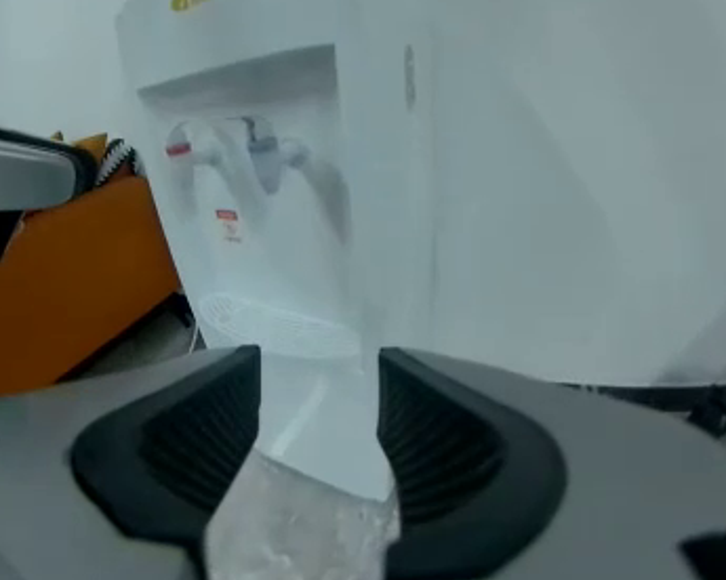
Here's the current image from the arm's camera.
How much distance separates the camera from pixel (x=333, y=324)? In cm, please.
36.9 centimetres
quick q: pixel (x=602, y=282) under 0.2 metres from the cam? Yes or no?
No
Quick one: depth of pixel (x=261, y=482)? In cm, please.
62.9 centimetres
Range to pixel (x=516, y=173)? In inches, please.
17.6 inches
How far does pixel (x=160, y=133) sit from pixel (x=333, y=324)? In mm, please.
294 millimetres
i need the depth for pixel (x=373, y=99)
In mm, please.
193 millimetres
